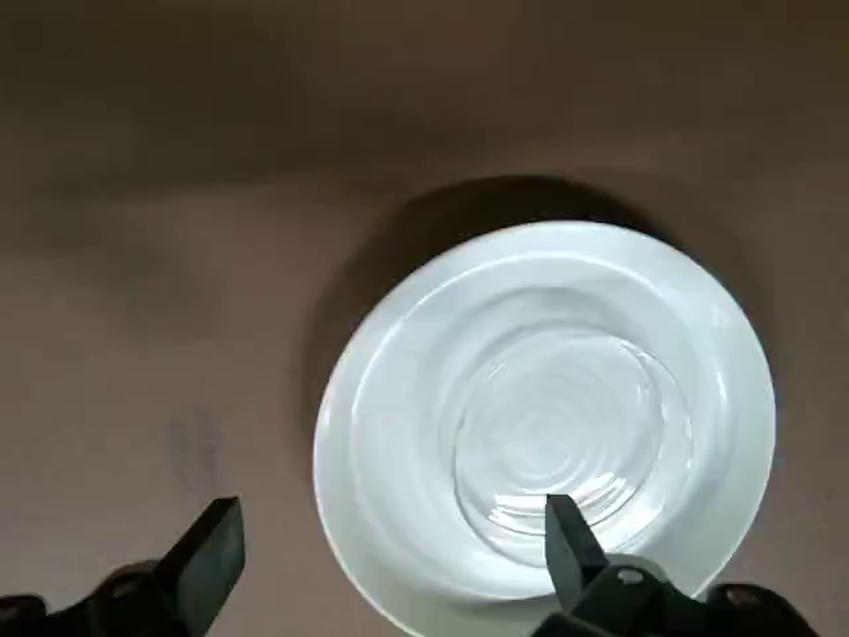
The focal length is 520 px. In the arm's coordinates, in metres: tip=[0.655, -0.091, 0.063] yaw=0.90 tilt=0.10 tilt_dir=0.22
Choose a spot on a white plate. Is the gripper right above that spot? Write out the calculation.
White plate: at (564, 357)
Going straight down, the gripper lands at: (395, 436)
Gap right in the picture ~ 0.069 m
Gap up in the picture ~ 0.029 m
Picture right, in the arm's axes = (cos(yaw), sin(yaw)) = (cos(0.90), sin(0.90)) = (0.622, 0.783)
Picture up, in the arm's axes = (-sin(yaw), cos(yaw)) = (-0.783, 0.622)
Move = gap right * picture right + gap up * picture up = 0.069 * (0.622, 0.783) + 0.029 * (-0.783, 0.622) = (0.020, 0.072) m
Target = tip + move = (0.655, -0.091) + (0.020, 0.072) = (0.675, -0.019) m
Distance to move = sqrt(0.020**2 + 0.072**2) = 0.075 m
Lined up (within 0.02 m)? 0.075 >= 0.02, so no
